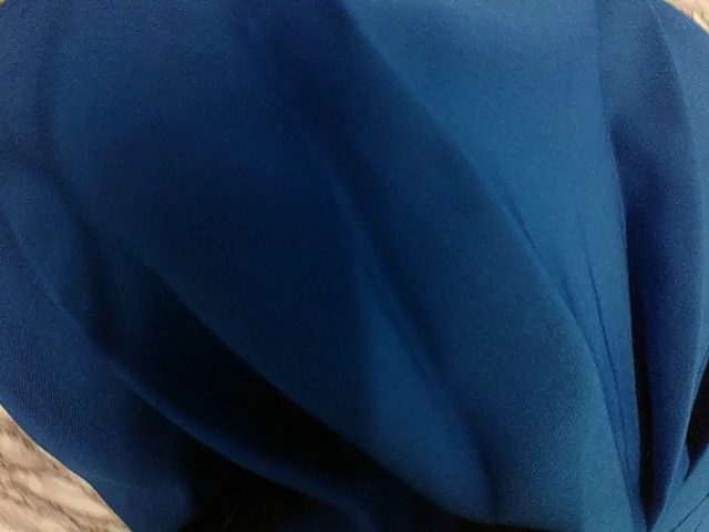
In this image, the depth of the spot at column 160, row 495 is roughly 7.9 cm.
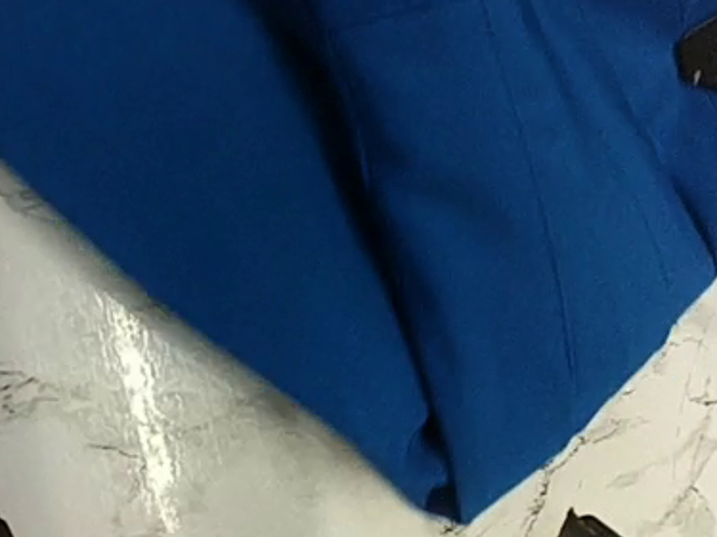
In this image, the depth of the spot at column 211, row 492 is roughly 16.4 cm.
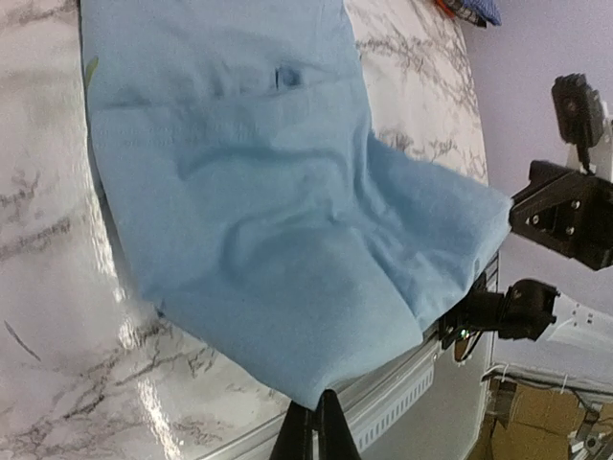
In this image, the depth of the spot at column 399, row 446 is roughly 37.9 cm.
